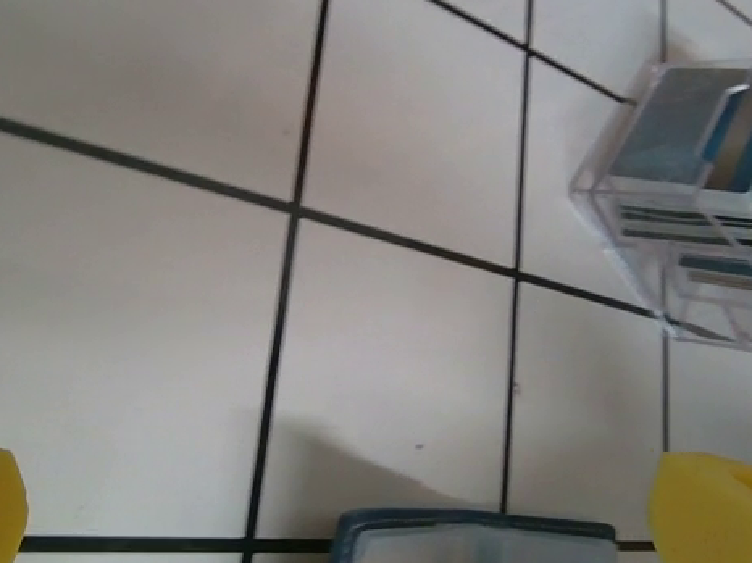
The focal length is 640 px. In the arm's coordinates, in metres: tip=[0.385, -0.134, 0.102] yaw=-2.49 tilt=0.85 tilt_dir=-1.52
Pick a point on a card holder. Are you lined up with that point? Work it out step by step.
Card holder: pixel (710, 205)
Going straight down, the gripper lands at: (148, 437)
Error right in the picture ≈ 0.206 m
Error up in the picture ≈ 0.083 m
Picture right, in the arm's axes = (cos(yaw), sin(yaw)) = (cos(-2.49), sin(-2.49)) = (-0.795, -0.606)
Picture up, in the arm's axes = (-sin(yaw), cos(yaw)) = (0.606, -0.795)
Move = error right * picture right + error up * picture up = 0.206 * (-0.795, -0.606) + 0.083 * (0.606, -0.795) = (-0.113, -0.191) m
Goal = tip + move = (0.385, -0.134) + (-0.113, -0.191) = (0.272, -0.325) m
Length of the move = sqrt((-0.113)^2 + (-0.191)^2) = 0.222 m
Lined up (within 0.02 m)? 0.222 >= 0.02, so no
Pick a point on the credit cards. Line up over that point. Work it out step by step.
Credit cards: pixel (699, 133)
Going straight down, the gripper lands at: (148, 437)
Error right in the picture ≈ 0.219 m
Error up in the picture ≈ 0.119 m
Picture right, in the arm's axes = (cos(yaw), sin(yaw)) = (cos(-2.49), sin(-2.49)) = (-0.795, -0.606)
Picture up, in the arm's axes = (-sin(yaw), cos(yaw)) = (0.606, -0.795)
Move = error right * picture right + error up * picture up = 0.219 * (-0.795, -0.606) + 0.119 * (0.606, -0.795) = (-0.102, -0.227) m
Goal = tip + move = (0.385, -0.134) + (-0.102, -0.227) = (0.283, -0.361) m
Length of the move = sqrt((-0.102)^2 + (-0.227)^2) = 0.249 m
Lined up before the move (within 0.02 m)? 0.249 >= 0.02, so no
